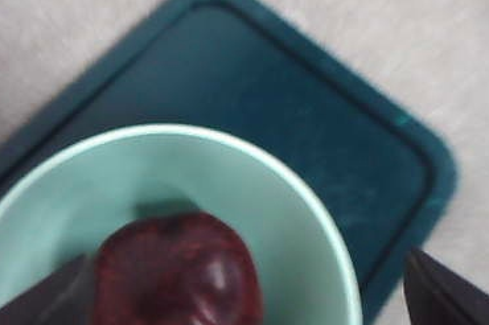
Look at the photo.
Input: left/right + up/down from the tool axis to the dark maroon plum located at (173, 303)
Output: left by 1.0 in; down by 1.7 in
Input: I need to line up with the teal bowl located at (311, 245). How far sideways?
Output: right by 0.8 in
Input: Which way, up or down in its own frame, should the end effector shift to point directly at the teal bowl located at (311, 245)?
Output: down
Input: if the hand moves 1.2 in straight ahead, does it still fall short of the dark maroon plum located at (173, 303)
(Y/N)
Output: Y
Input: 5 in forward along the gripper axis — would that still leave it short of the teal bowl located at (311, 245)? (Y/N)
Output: N
